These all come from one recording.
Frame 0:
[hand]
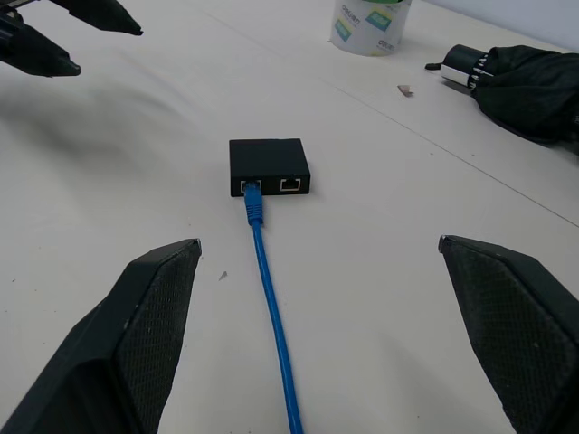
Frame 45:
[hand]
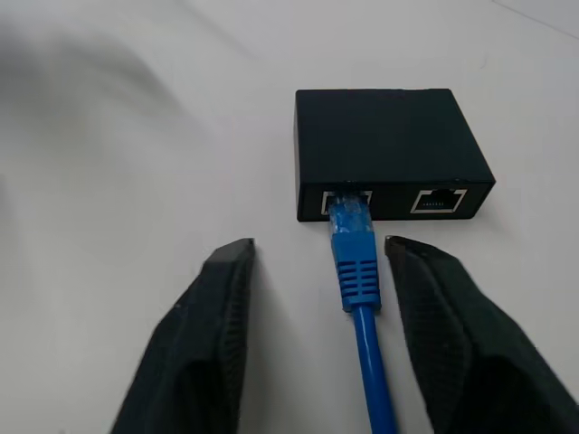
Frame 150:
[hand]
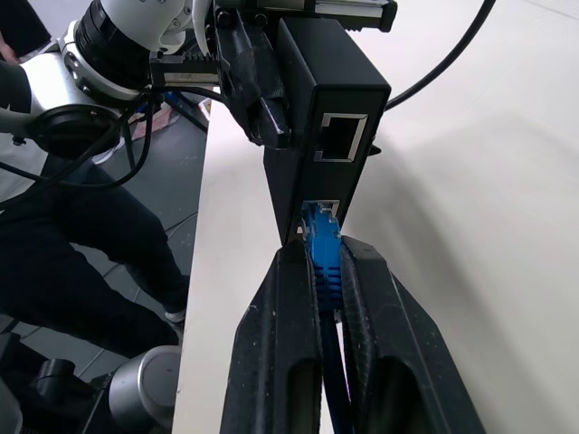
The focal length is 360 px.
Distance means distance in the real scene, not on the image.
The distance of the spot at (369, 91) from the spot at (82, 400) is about 44 centimetres.
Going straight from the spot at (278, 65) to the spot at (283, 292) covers 7 centimetres.
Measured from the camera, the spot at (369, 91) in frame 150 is 9 centimetres away.
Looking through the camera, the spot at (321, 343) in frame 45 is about 9 centimetres away.
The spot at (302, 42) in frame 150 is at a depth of 10 centimetres.
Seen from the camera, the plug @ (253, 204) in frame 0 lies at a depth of 24 centimetres.
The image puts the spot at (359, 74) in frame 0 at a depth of 43 centimetres.
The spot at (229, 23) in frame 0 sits 51 centimetres from the camera.
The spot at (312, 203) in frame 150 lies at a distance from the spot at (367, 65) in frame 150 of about 4 centimetres.
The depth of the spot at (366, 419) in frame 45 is 8 centimetres.
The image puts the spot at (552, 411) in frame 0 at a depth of 6 centimetres.
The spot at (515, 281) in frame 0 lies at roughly 7 centimetres from the camera.
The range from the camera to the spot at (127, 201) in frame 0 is 25 centimetres.
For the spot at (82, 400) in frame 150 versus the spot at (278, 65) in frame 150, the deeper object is the spot at (82, 400) in frame 150.
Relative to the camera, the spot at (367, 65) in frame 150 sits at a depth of 9 centimetres.
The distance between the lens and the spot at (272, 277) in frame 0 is 21 centimetres.
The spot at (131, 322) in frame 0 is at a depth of 6 centimetres.
